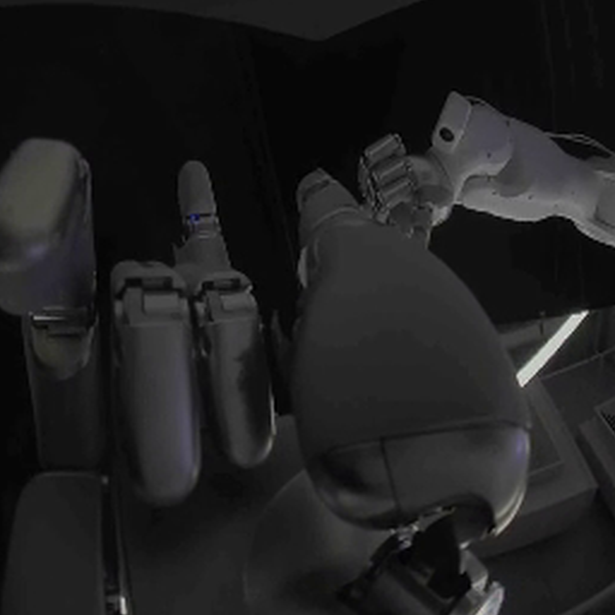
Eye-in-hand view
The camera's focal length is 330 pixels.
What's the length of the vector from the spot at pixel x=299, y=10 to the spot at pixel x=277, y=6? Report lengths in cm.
6.7 centimeters.
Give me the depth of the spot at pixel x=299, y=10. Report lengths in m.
0.490 meters.
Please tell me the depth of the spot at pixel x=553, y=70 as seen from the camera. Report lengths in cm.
97.6 centimeters.
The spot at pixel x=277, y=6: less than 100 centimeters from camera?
Yes.
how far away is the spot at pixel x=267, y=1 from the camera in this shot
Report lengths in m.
0.411 meters.
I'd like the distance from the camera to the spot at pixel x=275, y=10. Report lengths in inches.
18.0 inches.
